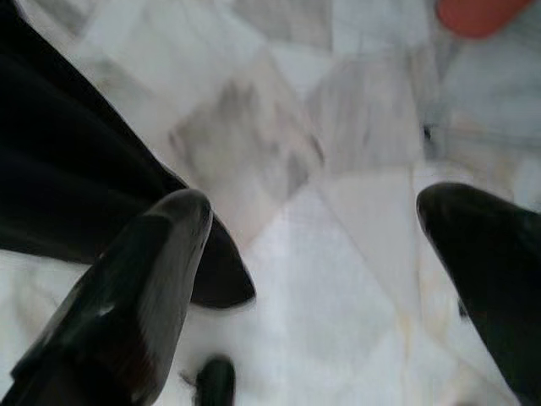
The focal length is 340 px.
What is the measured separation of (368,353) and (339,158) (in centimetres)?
41.8

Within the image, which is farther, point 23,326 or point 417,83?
point 417,83

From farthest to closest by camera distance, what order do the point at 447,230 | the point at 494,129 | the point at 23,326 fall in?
the point at 494,129, the point at 23,326, the point at 447,230

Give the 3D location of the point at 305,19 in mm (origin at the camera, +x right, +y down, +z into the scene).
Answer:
(92, -477, 909)

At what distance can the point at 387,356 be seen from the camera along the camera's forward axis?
0.67 meters

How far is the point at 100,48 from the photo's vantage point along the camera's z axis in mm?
860

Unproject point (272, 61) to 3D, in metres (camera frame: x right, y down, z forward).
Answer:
(0.004, -0.347, 0.866)

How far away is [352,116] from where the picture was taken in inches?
32.73

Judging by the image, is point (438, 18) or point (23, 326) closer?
point (23, 326)

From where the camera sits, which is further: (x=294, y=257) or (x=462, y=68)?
(x=462, y=68)

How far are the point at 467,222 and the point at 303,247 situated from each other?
0.65 metres

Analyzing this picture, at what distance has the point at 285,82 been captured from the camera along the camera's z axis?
2.781 ft

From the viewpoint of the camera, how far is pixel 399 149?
2.680ft

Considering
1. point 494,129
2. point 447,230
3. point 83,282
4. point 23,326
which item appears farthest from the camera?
point 494,129

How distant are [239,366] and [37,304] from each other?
0.41 meters

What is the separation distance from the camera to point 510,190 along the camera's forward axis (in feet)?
2.71

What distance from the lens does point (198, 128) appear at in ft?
2.63

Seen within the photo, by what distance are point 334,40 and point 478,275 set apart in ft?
3.06

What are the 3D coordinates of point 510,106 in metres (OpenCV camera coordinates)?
(0.615, -0.234, 0.875)

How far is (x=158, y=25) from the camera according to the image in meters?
0.88

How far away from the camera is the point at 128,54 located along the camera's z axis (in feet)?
2.81

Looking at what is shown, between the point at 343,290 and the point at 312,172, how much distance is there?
26.3 cm

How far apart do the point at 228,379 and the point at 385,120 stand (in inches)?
26.28
